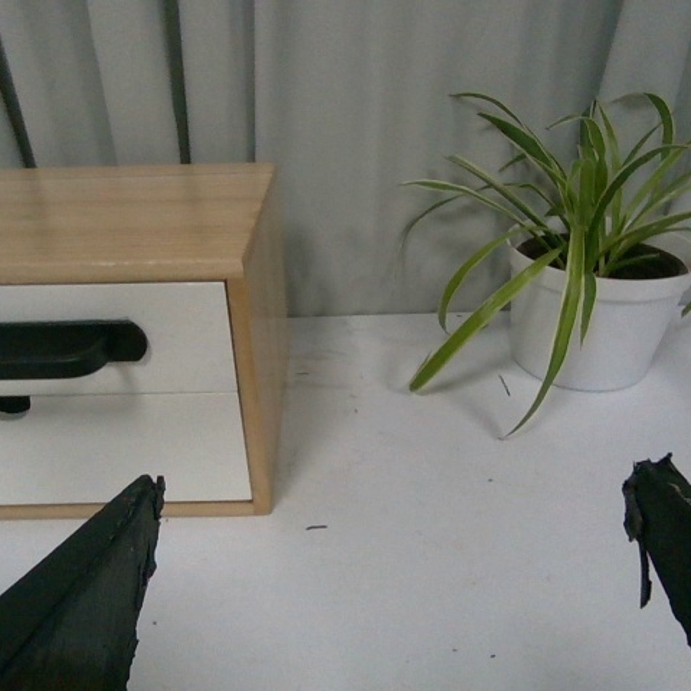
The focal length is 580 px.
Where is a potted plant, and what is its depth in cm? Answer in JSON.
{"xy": [593, 236], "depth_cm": 53.7}
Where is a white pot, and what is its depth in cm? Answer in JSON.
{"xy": [635, 310], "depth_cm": 50.9}
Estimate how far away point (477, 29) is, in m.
0.54
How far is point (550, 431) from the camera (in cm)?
52.3
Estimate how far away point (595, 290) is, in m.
0.48
